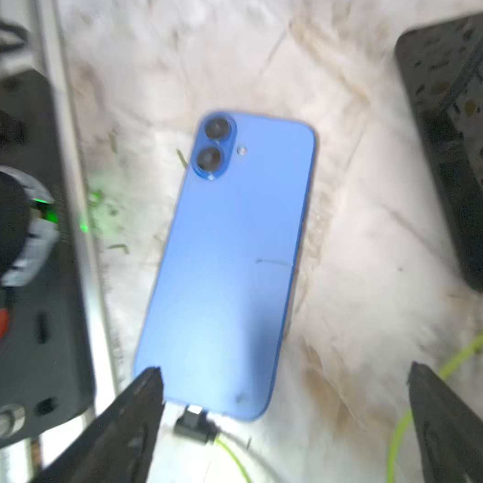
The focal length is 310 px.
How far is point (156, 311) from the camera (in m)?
0.160
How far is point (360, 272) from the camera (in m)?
0.161
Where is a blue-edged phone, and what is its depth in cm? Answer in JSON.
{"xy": [212, 332], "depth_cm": 15.6}
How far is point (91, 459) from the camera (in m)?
0.063
